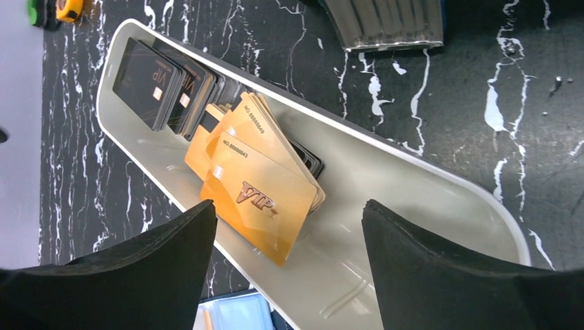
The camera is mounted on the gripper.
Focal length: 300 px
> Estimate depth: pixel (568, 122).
0.15 metres.
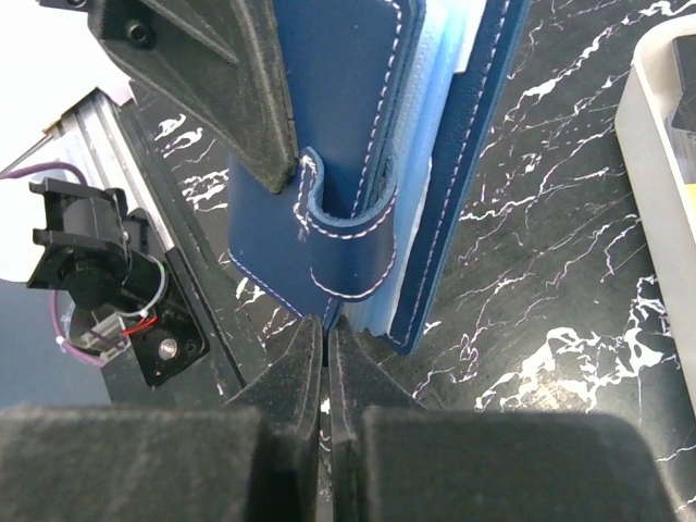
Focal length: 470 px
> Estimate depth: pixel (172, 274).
0.48 metres.
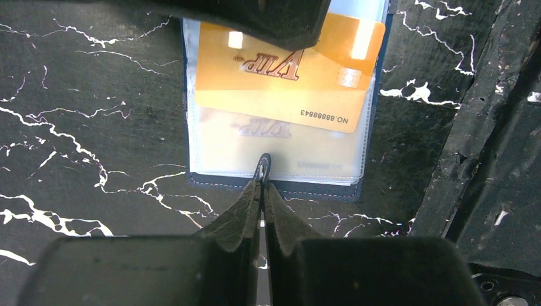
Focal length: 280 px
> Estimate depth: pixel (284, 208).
0.10 metres.
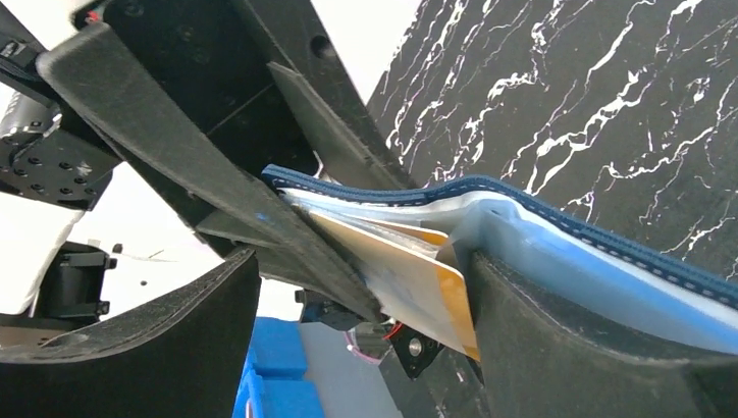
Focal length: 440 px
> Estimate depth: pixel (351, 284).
0.14 metres.
